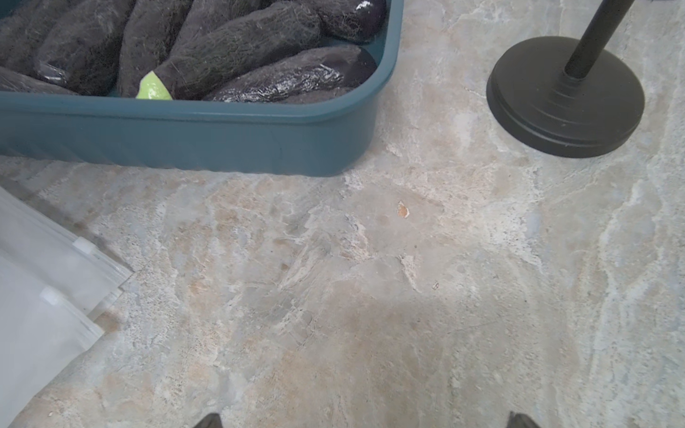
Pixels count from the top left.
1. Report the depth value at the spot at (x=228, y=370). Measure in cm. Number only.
17.5
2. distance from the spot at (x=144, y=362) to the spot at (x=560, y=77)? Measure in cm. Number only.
33.5
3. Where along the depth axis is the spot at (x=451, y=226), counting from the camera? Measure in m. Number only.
0.208
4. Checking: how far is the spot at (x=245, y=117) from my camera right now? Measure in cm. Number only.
16.8
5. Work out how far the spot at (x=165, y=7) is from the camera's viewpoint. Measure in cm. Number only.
27.5
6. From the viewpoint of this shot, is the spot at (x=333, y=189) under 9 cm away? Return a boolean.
False
